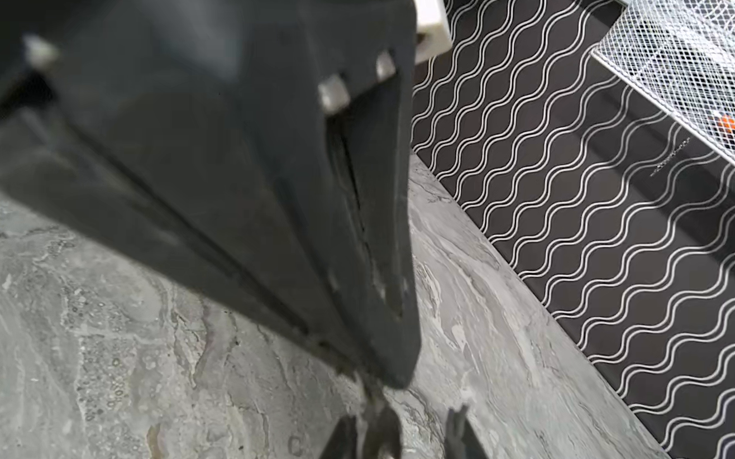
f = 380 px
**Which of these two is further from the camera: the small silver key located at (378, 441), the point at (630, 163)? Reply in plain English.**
It's the point at (630, 163).

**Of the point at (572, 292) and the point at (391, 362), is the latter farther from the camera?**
no

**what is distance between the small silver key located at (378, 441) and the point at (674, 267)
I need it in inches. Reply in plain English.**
~23.7 in

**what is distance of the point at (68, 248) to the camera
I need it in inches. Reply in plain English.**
The camera is 12.4 in from the point at (68, 248).

